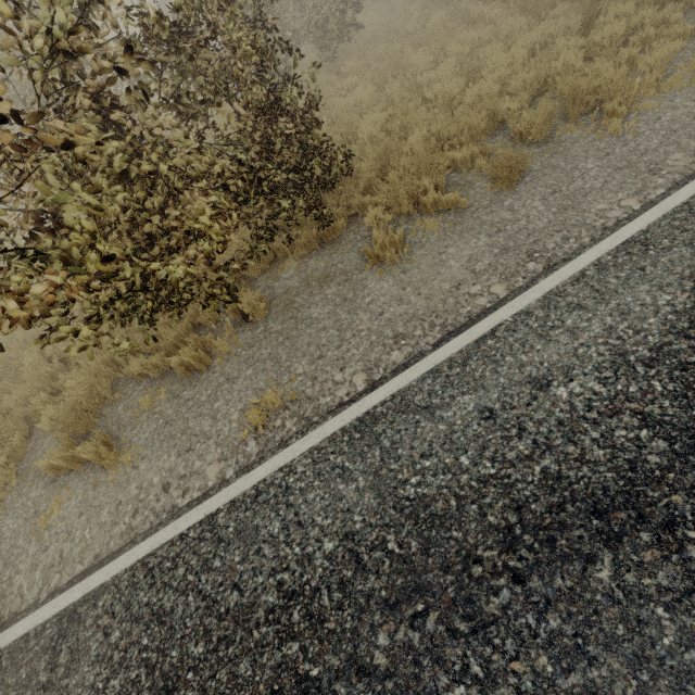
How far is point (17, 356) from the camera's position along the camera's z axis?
6.89m

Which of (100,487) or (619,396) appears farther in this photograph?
(100,487)

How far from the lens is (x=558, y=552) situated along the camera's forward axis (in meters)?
2.37

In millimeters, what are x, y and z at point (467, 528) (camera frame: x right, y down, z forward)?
(912, 1374, 2641)

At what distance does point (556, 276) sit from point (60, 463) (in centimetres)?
652

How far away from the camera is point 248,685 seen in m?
2.52

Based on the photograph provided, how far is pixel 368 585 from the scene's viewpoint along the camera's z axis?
2.64 m

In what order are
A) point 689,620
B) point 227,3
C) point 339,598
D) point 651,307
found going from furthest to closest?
1. point 227,3
2. point 651,307
3. point 339,598
4. point 689,620

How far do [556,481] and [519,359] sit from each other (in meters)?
1.16

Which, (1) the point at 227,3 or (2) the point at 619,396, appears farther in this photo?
(1) the point at 227,3

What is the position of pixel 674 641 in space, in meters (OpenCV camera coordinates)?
(1.84, 1.65, 1.96)

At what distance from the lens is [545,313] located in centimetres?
358

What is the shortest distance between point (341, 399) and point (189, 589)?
2.24m

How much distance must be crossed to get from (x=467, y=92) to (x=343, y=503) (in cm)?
775

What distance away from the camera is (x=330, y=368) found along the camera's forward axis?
4336mm

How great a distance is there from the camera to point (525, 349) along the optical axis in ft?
11.2

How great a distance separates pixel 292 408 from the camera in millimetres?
4172

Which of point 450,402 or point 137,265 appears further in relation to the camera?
point 450,402

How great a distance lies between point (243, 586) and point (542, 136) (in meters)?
7.30

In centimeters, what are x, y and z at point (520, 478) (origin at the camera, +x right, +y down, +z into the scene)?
(136, 102, 272)

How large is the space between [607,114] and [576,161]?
1.10 m

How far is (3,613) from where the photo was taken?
12.5 ft

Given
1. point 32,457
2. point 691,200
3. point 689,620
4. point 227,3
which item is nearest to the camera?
point 689,620
